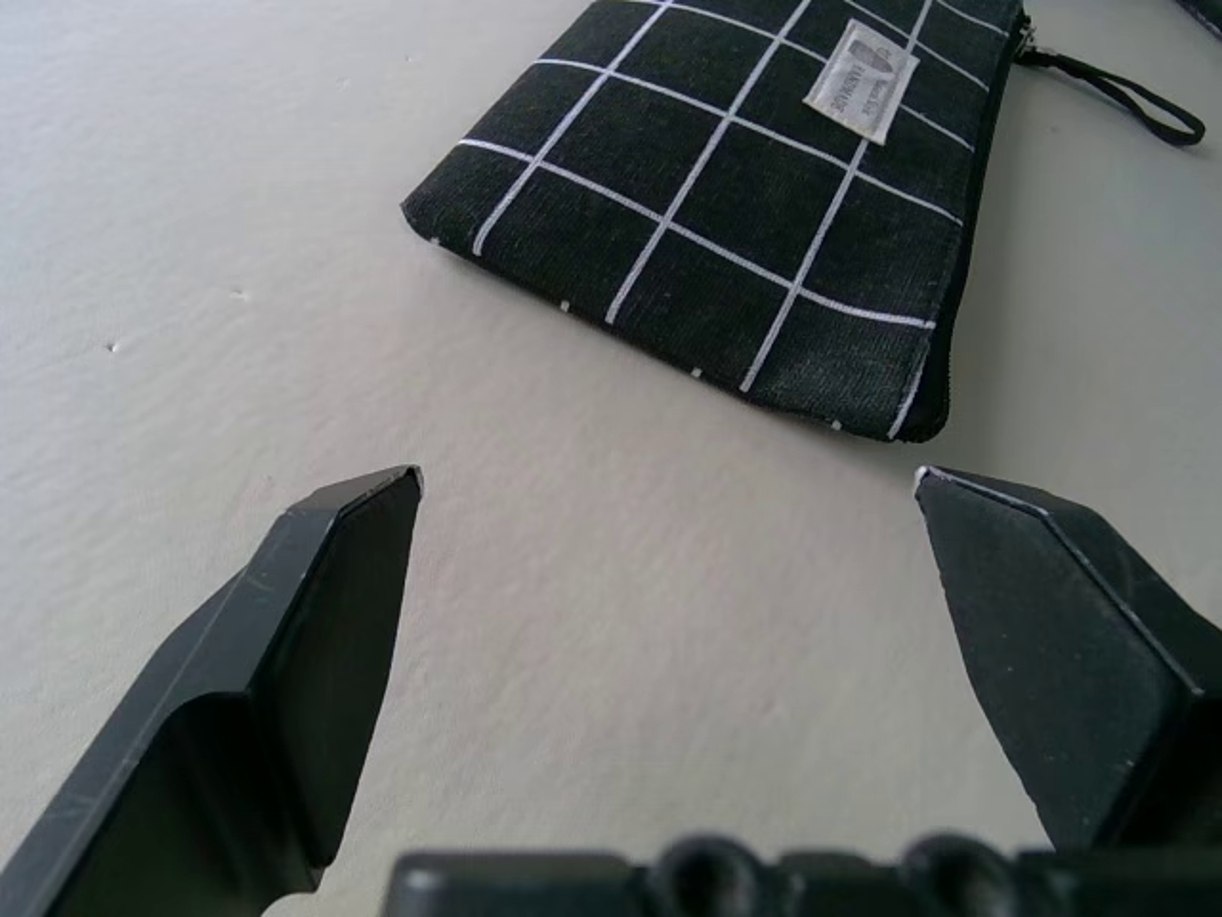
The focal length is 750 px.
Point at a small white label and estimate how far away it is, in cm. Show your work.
Position in the image: (863, 83)
Edges: (829, 61), (899, 100)
Apparent size = sqrt((899 - 829)^2 + (100 - 61)^2) = 80 px
Physical size: about 2.5 cm
Depth = focal length * physical size / apparent size = 750 * 2.5 / 80 = 23.4 cm
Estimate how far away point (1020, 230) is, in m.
0.231
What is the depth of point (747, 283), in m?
0.188
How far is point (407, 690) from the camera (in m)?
0.136
